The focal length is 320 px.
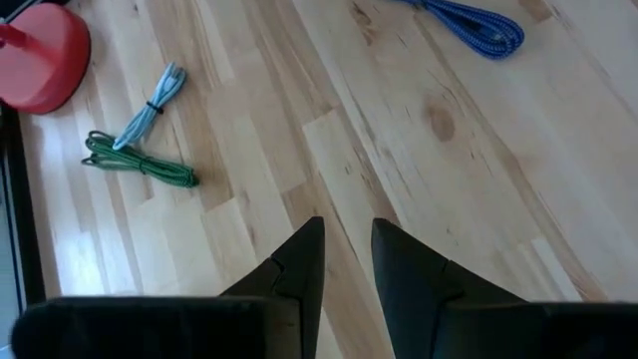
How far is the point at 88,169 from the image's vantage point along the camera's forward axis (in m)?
0.393

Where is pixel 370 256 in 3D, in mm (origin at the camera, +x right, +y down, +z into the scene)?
(41, 62, 271)

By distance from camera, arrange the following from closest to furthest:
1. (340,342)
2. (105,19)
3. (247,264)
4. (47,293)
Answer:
1. (340,342)
2. (247,264)
3. (47,293)
4. (105,19)

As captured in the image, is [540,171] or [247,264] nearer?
[540,171]

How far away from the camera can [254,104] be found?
0.332 m

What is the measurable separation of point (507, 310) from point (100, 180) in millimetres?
448

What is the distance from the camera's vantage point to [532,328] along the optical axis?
0.121ft

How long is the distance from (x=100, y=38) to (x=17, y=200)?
0.770ft

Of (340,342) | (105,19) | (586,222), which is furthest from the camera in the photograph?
(105,19)

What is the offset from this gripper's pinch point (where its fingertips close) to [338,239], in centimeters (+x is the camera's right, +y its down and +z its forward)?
(0.5, 3.1, 17.3)

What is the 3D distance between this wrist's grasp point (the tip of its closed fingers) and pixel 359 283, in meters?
0.175

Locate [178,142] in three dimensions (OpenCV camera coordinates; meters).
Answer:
(-0.157, -0.045, 0.356)

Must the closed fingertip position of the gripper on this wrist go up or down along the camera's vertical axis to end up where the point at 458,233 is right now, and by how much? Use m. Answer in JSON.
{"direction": "down", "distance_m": 0.021}

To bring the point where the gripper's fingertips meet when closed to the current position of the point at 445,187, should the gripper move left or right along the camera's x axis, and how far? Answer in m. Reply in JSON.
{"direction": "right", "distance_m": 0.090}

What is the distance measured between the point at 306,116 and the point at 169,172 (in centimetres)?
15.6

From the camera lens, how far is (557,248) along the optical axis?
23.1cm

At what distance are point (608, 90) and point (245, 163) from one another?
0.306 meters

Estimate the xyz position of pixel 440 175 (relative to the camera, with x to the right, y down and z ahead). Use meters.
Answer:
(0.097, -0.006, 0.265)

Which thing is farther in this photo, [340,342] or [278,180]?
[278,180]

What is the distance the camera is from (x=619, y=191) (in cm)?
22.5

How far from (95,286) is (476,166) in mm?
413

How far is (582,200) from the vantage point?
0.231m

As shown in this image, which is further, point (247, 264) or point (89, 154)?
point (89, 154)

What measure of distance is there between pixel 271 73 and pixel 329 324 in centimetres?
24.7

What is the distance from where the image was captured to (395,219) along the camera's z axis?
270mm

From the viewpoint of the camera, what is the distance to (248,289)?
0.062 meters

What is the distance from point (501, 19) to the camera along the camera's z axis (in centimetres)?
25.2
